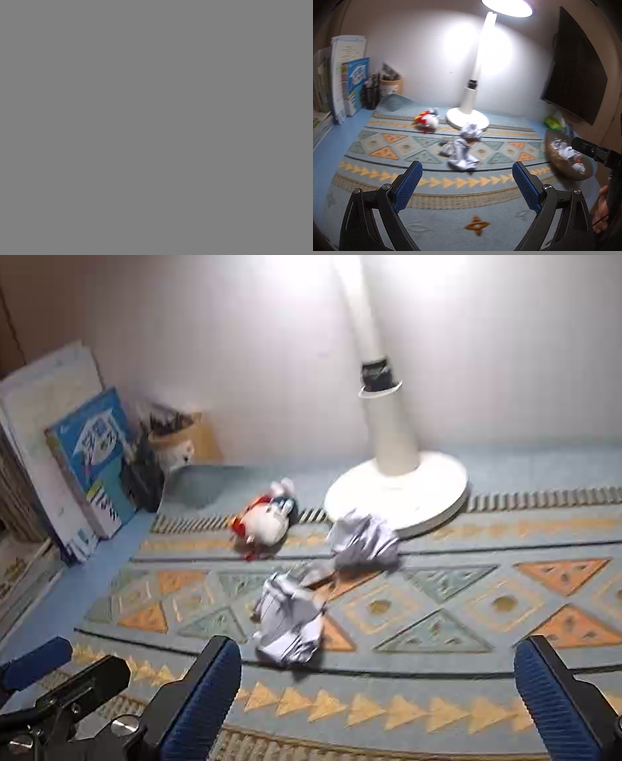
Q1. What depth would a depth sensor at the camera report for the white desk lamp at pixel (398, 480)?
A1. 445mm

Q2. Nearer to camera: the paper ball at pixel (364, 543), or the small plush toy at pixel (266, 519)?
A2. the paper ball

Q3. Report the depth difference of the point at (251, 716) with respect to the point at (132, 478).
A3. -356mm

